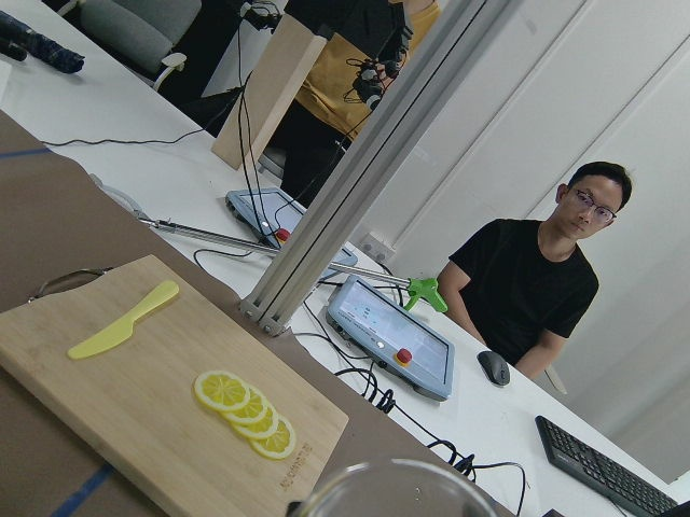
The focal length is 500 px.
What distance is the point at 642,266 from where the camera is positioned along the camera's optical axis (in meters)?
2.361

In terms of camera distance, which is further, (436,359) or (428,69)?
(436,359)

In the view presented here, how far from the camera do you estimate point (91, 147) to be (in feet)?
3.255

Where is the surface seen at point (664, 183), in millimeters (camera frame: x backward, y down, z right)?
(-2223, -328, 1423)

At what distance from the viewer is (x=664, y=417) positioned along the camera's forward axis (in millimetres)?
2131

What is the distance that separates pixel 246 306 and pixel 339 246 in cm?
16.0

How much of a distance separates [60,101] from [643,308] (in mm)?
2525

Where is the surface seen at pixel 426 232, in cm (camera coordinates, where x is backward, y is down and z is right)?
(-257.9, -12.8, 41.4)

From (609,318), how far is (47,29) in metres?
2.563

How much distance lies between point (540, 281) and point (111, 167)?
4.389 ft

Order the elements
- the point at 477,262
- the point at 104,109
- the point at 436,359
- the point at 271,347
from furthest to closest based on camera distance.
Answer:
the point at 477,262 > the point at 104,109 > the point at 436,359 > the point at 271,347

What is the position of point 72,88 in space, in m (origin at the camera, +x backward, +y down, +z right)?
(-1.141, -0.386, -0.627)

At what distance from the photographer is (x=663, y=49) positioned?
2.058 metres

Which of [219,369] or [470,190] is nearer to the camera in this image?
[219,369]

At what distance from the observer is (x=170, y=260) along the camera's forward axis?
68.2cm

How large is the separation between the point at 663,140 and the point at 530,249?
102.6 centimetres

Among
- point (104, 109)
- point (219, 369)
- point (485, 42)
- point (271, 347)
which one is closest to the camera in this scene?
point (485, 42)

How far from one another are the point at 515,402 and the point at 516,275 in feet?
1.936

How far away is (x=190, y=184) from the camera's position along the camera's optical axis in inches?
43.79

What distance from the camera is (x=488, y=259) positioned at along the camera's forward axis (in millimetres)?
1690

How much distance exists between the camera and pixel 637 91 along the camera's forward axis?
6.993ft

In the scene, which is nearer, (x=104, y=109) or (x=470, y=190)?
(x=104, y=109)

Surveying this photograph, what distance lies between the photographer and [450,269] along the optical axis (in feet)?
5.637
